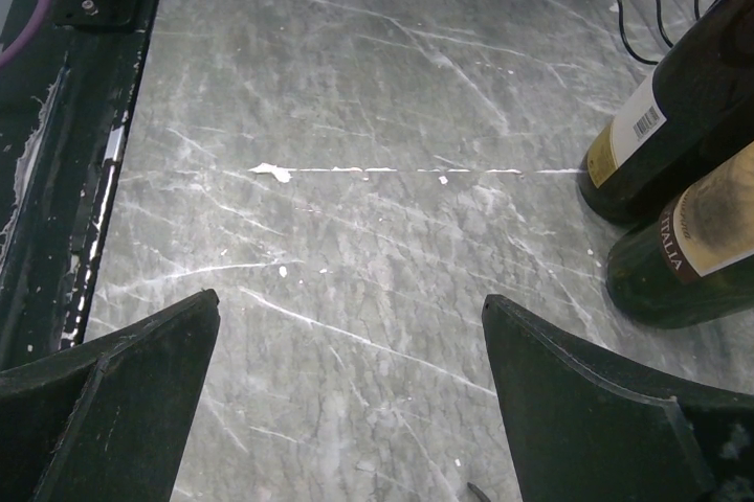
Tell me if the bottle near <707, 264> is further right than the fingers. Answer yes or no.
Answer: yes
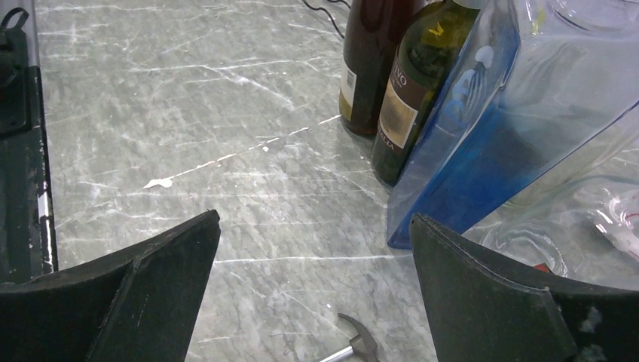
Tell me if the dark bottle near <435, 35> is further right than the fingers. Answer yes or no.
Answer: yes
